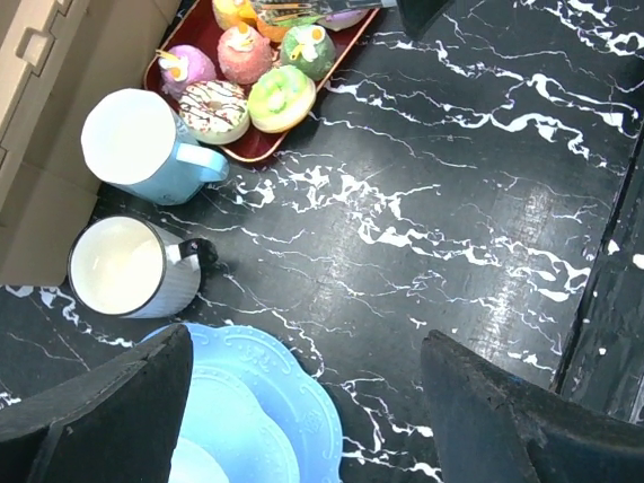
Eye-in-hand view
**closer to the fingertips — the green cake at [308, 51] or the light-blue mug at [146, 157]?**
the light-blue mug

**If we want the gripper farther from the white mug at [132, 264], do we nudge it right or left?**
right

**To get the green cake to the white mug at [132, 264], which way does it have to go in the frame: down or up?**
down

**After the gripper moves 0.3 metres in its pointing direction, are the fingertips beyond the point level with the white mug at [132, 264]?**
yes

